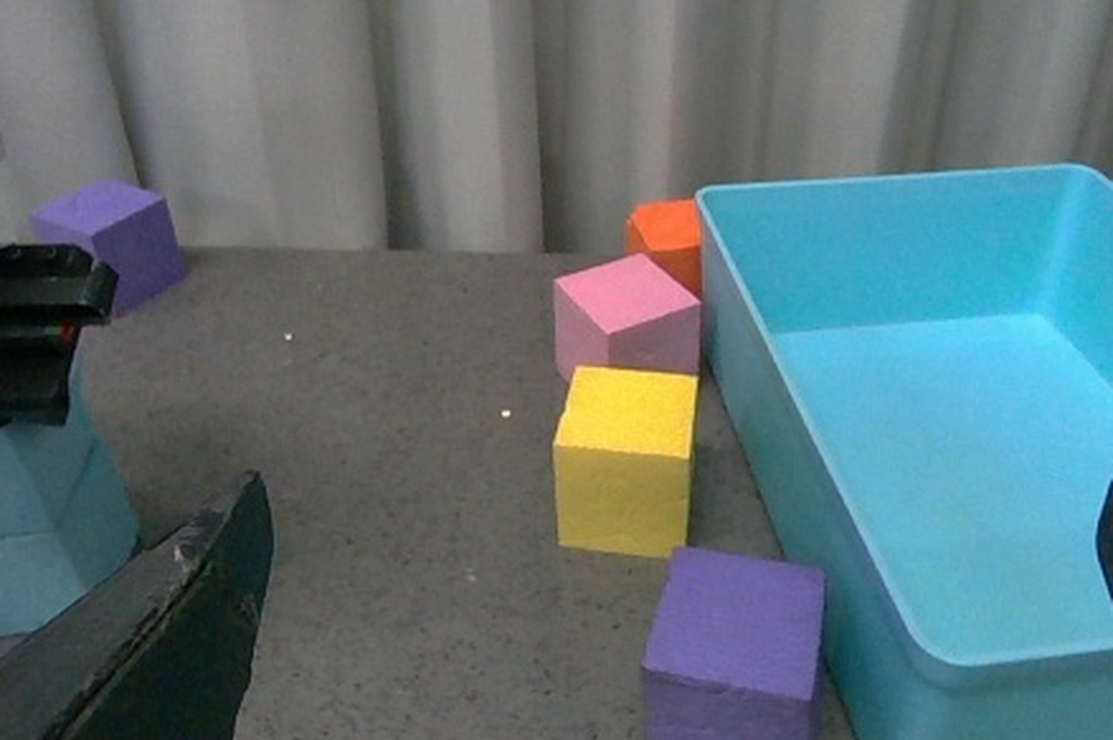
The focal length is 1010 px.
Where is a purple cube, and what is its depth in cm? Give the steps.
Location: (115, 221)
Edge pixels: (85, 188), (141, 299)
Span in the image = √((141 − 85)² + (299 − 188)²) = 124 px
Real span ≈ 8.1 cm
Depth = focal length × real span / span in the image = 1010 × 8.1 / 124 = 66.0 cm
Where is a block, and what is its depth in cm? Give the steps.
Location: (736, 639)
Edge pixels: (642, 667), (818, 684)
Span in the image = √((818 − 642)² + (684 − 667)²) = 177 px
Real span ≈ 5.9 cm
Depth = focal length × real span / span in the image = 1010 × 5.9 / 177 = 33.7 cm
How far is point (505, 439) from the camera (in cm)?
53.8
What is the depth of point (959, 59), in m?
0.703
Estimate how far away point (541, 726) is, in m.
0.388
